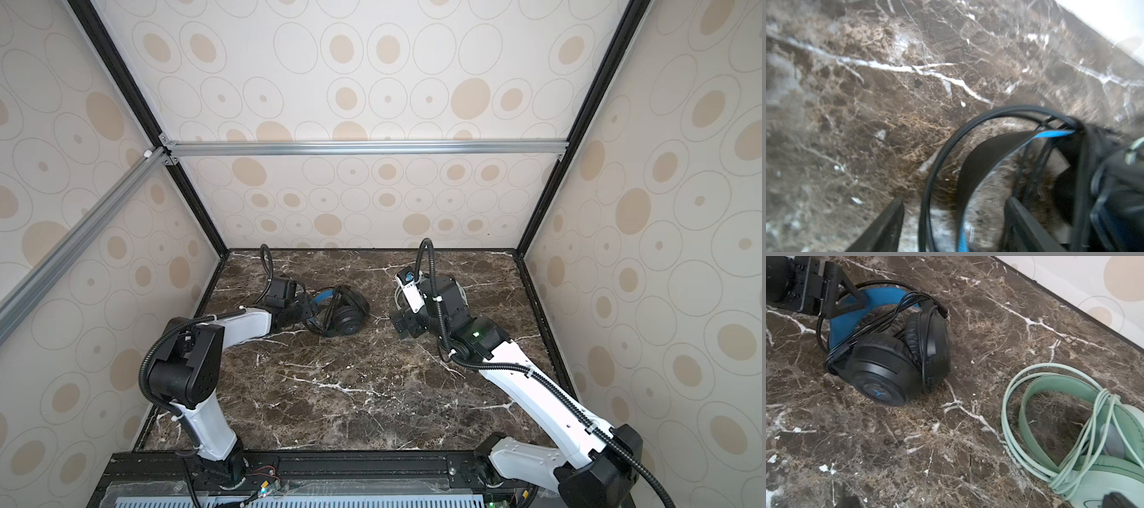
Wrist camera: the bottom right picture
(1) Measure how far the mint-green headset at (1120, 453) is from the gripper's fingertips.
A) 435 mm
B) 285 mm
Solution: B)
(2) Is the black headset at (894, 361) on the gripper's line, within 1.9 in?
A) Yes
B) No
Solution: B)
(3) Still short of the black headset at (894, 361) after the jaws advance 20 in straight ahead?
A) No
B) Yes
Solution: A)
